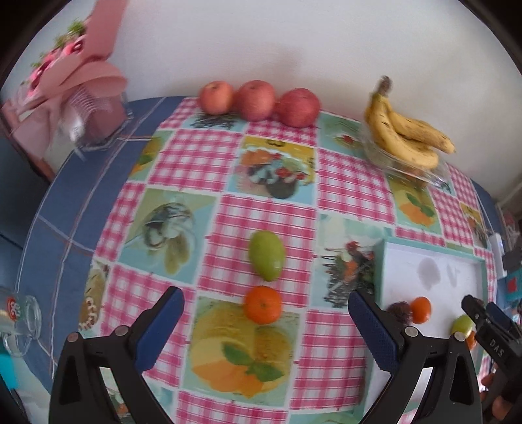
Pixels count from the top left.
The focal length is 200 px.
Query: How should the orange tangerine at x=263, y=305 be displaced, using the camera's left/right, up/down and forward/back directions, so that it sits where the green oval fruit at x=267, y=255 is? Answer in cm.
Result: right: 0 cm; up: 4 cm; forward: 2 cm
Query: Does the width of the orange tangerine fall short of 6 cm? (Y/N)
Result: Y
